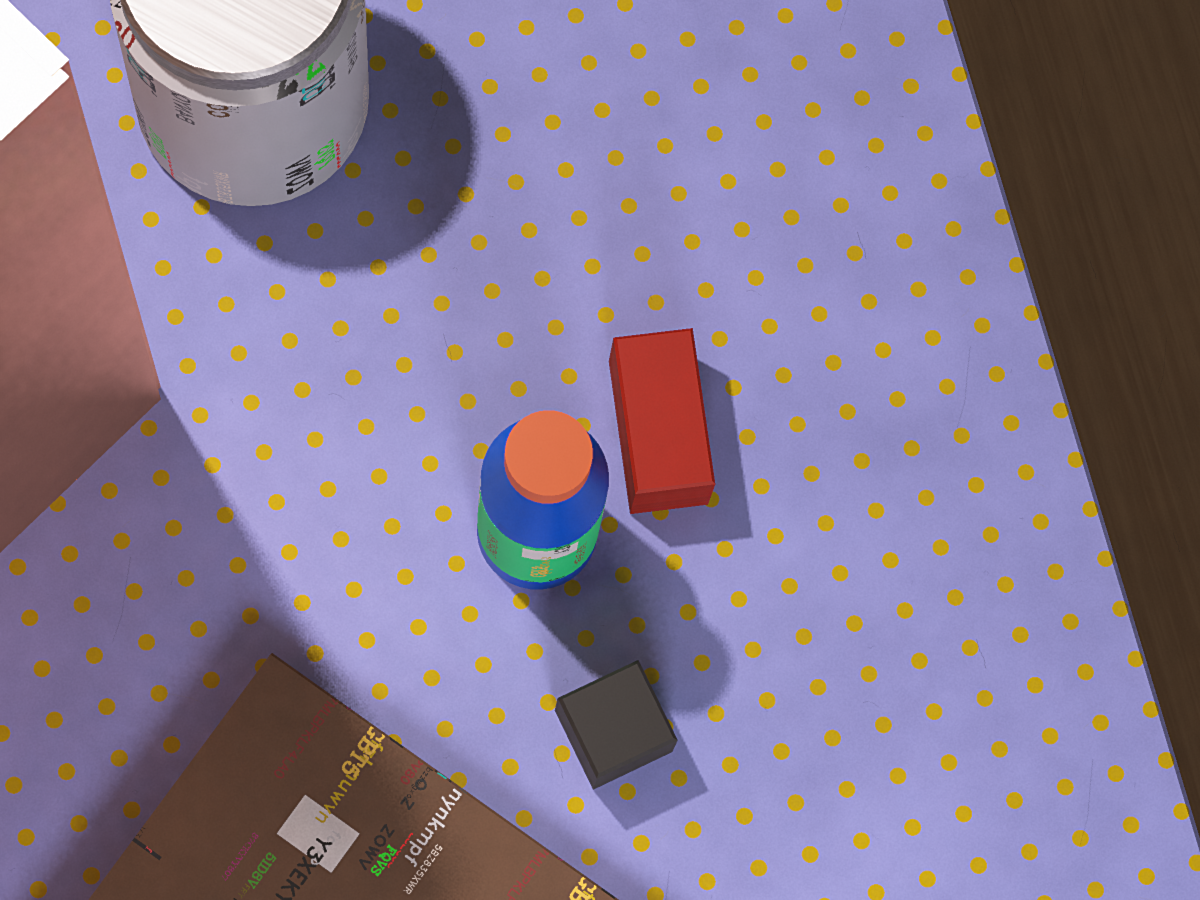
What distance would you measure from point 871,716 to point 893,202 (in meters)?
0.200

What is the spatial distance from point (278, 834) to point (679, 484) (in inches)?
7.65

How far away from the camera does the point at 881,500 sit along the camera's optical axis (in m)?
1.413

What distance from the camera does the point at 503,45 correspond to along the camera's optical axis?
4.746ft

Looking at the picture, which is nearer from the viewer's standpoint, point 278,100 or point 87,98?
point 278,100

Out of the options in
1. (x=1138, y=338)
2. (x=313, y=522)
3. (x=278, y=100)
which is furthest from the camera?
(x=1138, y=338)

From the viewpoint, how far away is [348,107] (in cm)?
137.3

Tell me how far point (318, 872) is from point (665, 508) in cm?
18.9

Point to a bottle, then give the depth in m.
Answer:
(541, 500), 1.281 m

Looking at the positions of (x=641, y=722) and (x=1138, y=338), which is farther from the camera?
(x=1138, y=338)

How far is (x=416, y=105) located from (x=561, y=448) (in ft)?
0.713

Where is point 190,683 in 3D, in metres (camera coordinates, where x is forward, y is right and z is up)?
(1.386, -0.152, -0.087)

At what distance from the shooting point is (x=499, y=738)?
1.386 m

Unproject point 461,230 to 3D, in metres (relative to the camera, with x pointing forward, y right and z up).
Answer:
(1.429, -0.053, 0.084)

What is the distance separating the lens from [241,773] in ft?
4.477

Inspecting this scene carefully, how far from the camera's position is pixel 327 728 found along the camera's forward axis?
1.370m

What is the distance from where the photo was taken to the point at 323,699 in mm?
1372

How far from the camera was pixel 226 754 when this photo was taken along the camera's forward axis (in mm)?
1366
